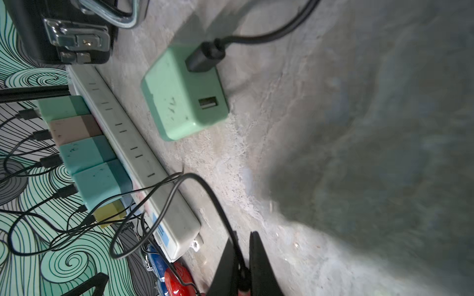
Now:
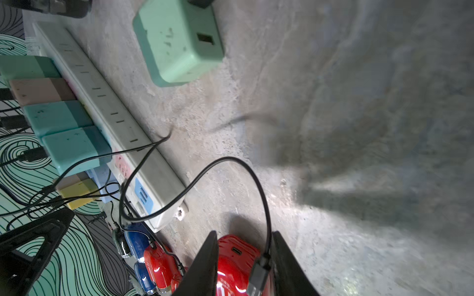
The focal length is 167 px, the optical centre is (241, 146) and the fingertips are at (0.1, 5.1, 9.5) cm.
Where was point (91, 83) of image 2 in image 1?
[114, 120]
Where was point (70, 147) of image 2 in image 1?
[95, 183]
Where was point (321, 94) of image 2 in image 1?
[335, 168]
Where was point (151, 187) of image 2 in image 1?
[166, 224]
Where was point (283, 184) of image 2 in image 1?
[296, 246]
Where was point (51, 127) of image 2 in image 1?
[80, 164]
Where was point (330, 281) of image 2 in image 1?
out of view
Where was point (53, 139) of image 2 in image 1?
[82, 176]
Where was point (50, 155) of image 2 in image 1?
[79, 191]
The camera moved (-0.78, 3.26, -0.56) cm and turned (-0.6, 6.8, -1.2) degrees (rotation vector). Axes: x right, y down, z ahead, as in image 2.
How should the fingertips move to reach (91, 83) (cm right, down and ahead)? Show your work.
In image 1: (114, 120)
Lens distortion: small, but non-square pixels can throw off triangulation
Depth ~ 20.1 cm
Right of the camera ~ -18.2 cm
Down from the camera ~ -7.0 cm
Offset = (right, down, depth) - fingertips = (-18.2, -7.0, 20.1) - (0.1, 5.1, 9.5) = (-18.3, -12.1, 10.6) cm
Would the fingertips close on that exact spot? no
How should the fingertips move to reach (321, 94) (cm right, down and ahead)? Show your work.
In image 1: (335, 168)
Lens distortion: small
With the camera's turn undone = (335, 168) rotated by (0.6, -6.8, 1.2) degrees = (310, 167)
Disparity in y = 167 - 94 = 73 px
Pixels from centre = 167 - 146 = 21 px
Depth = (focal length * move down - pixels from centre * move ahead) / disparity = (167 * 3.26 - 21 * (-0.56)) / 73 = (544.42 - (-11.76)) / 73 = 556.18 / 73 = 7.6 cm
Right of the camera ~ 3.7 cm
Down from the camera ~ -2.2 cm
Offset = (right, down, depth) - fingertips = (3.7, -2.2, 7.6) - (0.1, 5.1, 9.5) = (3.6, -7.3, -1.9) cm
Would the fingertips close on that exact spot? no
